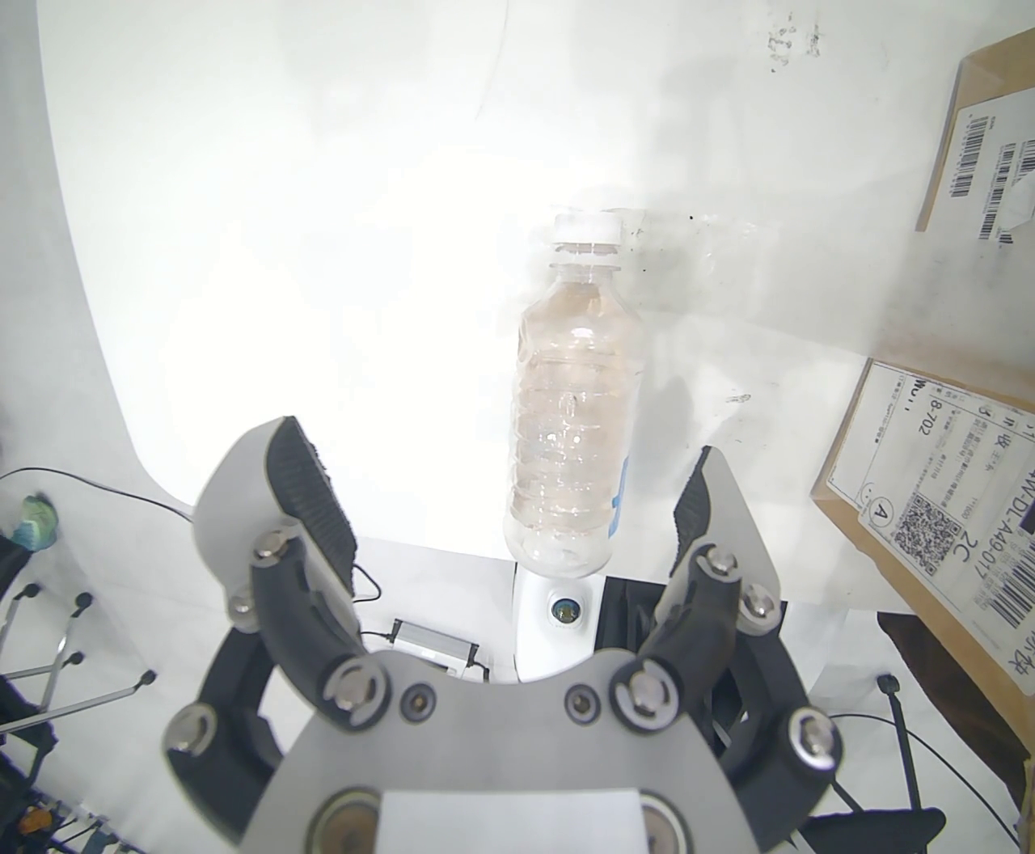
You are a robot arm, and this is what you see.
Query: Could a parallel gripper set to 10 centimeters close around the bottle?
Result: yes
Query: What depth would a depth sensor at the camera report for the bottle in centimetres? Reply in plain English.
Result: Close to 17.1 centimeters.
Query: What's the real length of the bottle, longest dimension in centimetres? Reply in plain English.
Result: Approximately 17.6 centimeters.
